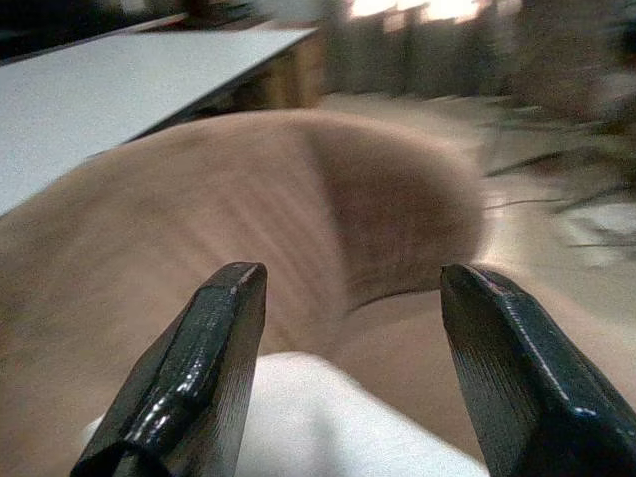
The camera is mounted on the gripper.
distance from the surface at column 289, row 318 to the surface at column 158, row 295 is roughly 7.3 inches
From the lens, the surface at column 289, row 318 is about 21.6 inches away.
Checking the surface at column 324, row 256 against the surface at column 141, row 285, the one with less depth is the surface at column 141, row 285.
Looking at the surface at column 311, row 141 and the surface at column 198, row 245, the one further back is the surface at column 311, row 141.
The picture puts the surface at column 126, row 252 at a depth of 16.7 inches.
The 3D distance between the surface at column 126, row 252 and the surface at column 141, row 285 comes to 1.6 inches.
